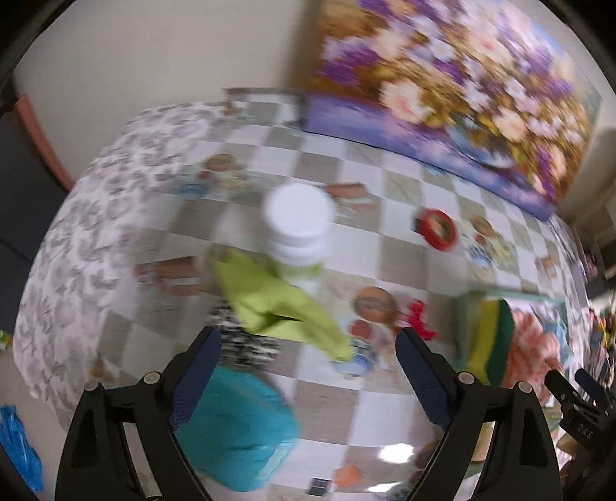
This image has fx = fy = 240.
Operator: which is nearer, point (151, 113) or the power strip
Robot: Can't see any power strip
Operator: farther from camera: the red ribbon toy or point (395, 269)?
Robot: point (395, 269)
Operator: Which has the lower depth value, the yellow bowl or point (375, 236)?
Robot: Not visible
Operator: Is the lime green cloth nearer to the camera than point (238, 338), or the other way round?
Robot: point (238, 338)
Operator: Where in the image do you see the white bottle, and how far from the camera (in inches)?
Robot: (299, 231), 6 inches
